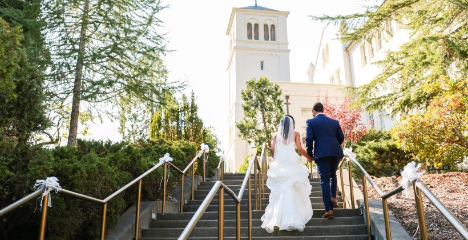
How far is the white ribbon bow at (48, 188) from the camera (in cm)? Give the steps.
Endpoints: (49, 176), (49, 207)
True span ~ 29.3 cm
Apparent span = 207 - 176 = 31 px
Focal length ~ 370 px
Distance from the camera = focal length * true span / apparent span = 370 * 29.3 / 31 = 349.7 cm
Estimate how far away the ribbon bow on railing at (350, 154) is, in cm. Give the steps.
Endpoints: (349, 147), (349, 160)
True span ~ 23.1 cm
Apparent span = 160 - 147 = 13 px
Distance from the camera = focal length * true span / apparent span = 370 * 23.1 / 13 = 657.5 cm
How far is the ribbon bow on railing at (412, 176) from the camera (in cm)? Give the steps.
Endpoints: (421, 164), (402, 192)
True span ~ 30.9 cm
Apparent span = sqrt((421 - 402)**2 + (192 - 164)**2) = 34 px
Distance from the camera = focal length * true span / apparent span = 370 * 30.9 / 34 = 336.3 cm
